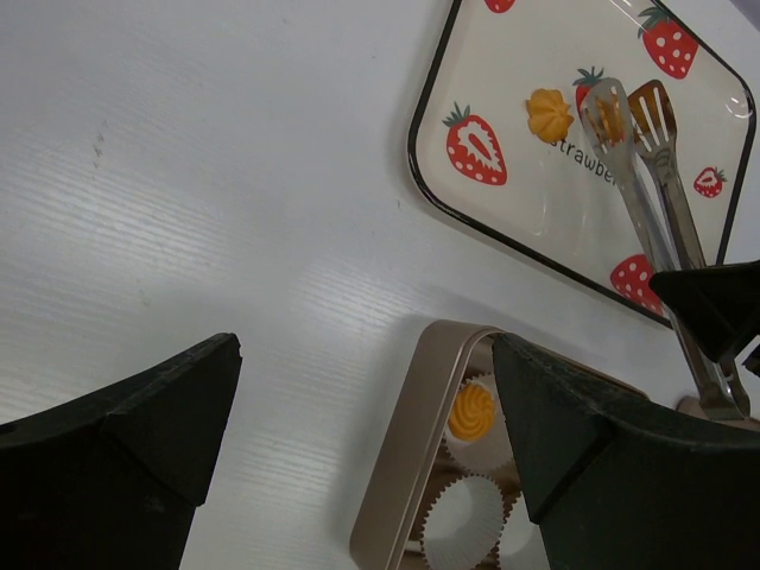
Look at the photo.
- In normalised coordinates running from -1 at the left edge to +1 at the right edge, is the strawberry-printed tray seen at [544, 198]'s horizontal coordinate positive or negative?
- Positive.
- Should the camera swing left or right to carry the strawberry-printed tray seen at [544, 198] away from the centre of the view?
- Left.
